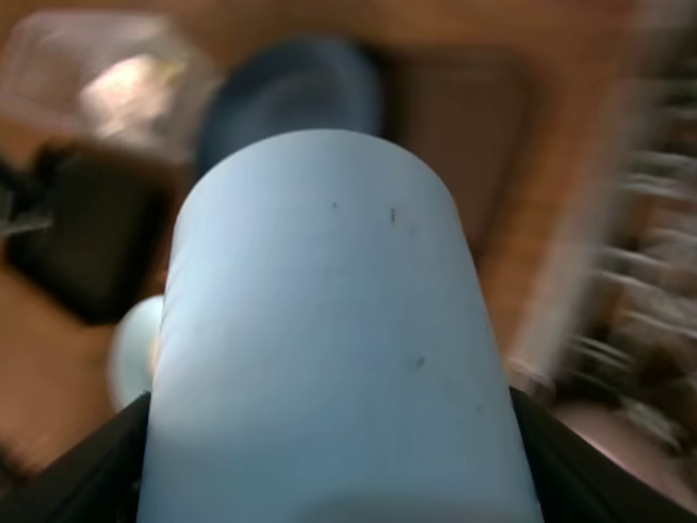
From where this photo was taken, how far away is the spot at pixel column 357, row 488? approximately 0.061 m
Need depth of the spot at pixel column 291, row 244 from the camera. approximately 0.080 m
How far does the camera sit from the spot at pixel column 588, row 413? approximately 0.306 m
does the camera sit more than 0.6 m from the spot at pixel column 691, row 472 no
